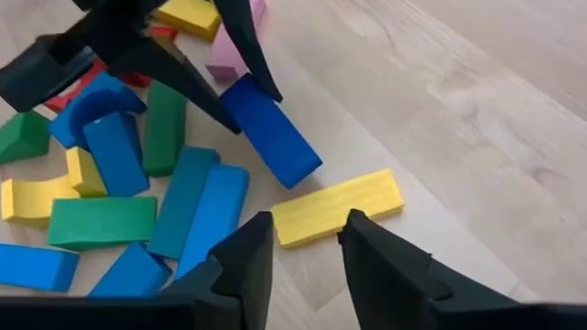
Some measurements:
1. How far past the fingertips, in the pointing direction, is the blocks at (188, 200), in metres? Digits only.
0.10
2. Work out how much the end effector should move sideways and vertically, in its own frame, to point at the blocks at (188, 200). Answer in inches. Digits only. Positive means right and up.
(-3, -2)
